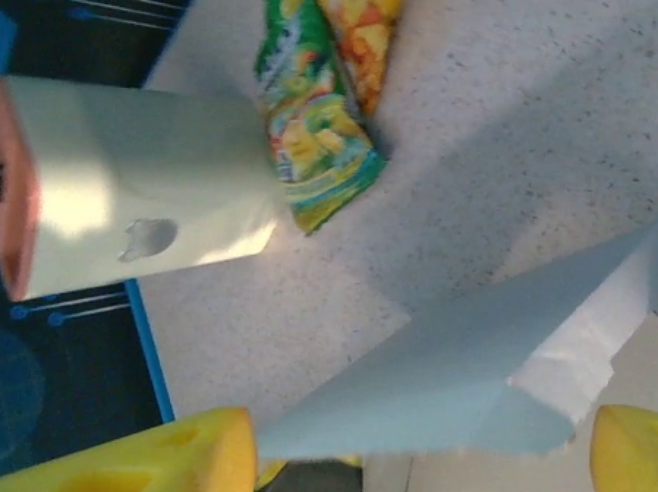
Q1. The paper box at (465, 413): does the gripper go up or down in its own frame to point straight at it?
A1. down

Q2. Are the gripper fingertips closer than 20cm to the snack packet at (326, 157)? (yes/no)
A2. no

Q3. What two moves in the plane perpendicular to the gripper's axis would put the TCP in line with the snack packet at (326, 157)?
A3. left by 6.8cm and down by 7.3cm

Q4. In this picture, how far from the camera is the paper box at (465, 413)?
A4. 15.8cm

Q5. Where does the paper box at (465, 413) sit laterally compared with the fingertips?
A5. right by 1.3cm

